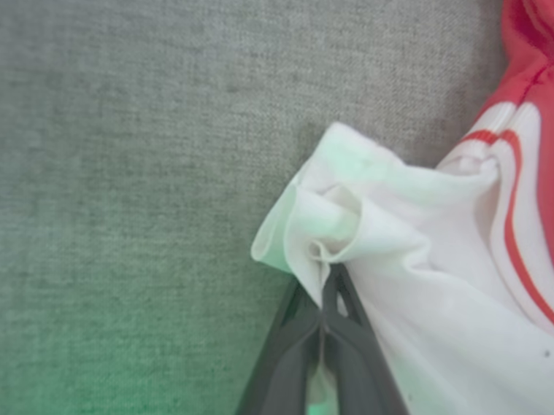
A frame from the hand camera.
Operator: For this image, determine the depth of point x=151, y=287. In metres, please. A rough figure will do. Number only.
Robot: 0.10
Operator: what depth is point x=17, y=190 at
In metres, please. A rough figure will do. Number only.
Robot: 0.10
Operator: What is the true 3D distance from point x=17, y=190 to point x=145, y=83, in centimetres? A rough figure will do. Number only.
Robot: 4
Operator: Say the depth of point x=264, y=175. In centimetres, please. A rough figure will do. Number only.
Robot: 10
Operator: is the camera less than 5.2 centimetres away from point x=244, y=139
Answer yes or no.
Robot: No.
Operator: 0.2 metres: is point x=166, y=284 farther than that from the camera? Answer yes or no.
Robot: No.
